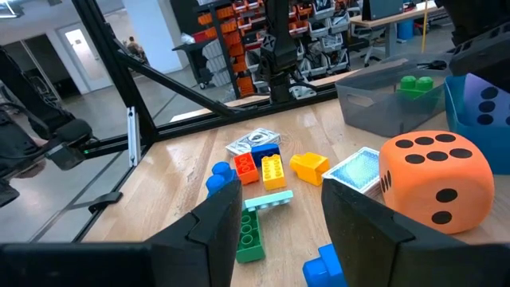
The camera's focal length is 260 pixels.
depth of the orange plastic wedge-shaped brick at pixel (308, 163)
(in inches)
14.6 inches

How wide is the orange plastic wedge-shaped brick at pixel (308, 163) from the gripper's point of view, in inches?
2.1 inches

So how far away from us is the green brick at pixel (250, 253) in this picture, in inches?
10.9 inches

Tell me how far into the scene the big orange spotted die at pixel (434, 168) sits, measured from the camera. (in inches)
9.0 inches

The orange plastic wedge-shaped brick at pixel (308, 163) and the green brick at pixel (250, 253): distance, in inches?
6.0 inches

